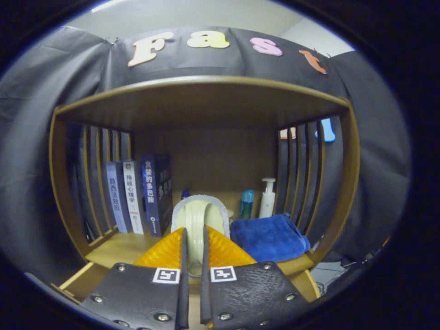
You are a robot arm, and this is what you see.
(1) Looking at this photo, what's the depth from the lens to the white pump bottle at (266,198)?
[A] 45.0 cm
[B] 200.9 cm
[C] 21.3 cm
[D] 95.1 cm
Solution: [A] 45.0 cm
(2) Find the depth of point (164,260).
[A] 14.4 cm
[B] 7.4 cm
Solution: [B] 7.4 cm
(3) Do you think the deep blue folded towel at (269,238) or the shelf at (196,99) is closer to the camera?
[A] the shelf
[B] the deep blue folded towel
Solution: [A] the shelf
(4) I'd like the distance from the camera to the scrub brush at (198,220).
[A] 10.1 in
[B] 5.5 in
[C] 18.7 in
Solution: [B] 5.5 in
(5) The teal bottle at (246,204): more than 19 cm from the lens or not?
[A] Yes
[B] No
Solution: [A] Yes
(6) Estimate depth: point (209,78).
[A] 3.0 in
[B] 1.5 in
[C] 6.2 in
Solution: [C] 6.2 in
